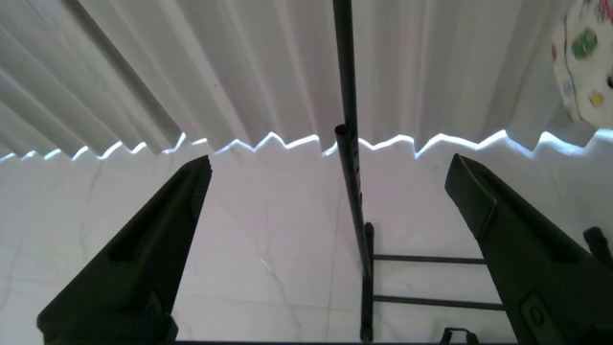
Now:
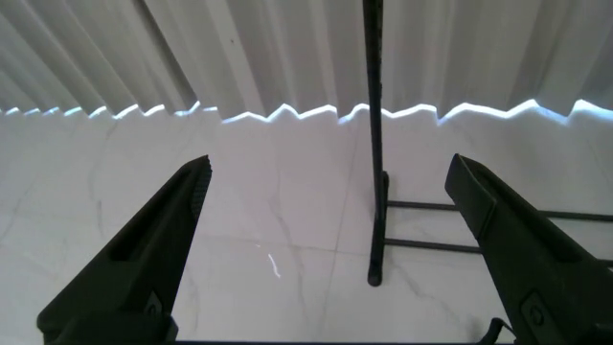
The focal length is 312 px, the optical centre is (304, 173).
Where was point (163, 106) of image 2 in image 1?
[147, 145]
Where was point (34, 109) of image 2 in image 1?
[10, 155]
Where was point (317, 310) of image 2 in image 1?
out of view
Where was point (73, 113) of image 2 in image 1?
[53, 156]
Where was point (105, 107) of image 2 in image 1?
[87, 148]
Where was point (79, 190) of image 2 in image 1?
[74, 245]
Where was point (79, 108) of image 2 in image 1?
[59, 150]
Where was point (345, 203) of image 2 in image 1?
[334, 253]
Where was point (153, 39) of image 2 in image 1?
[130, 90]
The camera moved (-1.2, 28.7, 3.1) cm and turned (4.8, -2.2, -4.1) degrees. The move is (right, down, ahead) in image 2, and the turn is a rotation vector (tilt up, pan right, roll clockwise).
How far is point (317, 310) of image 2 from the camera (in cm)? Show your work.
Match in image 1: out of view, so can't triangulate
Depth by eye: about 84.9 cm
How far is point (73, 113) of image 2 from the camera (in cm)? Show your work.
Match in image 1: (53, 156)
Lens distortion: small
With the camera's turn undone = (53, 156) rotated by (-4.8, 2.2, 4.1) degrees = (74, 165)
Parallax in y = 165 - 113 = 52 px
Pixels from centre = 165 - 173 = -8 px
Depth = (focal length * move down - pixels from centre * move ahead) / parallax = (312 * 28.7 - (-8) * 3.1) / 52 = (8954.4 - (-24.8)) / 52 = 8979.2 / 52 = 172.7 cm
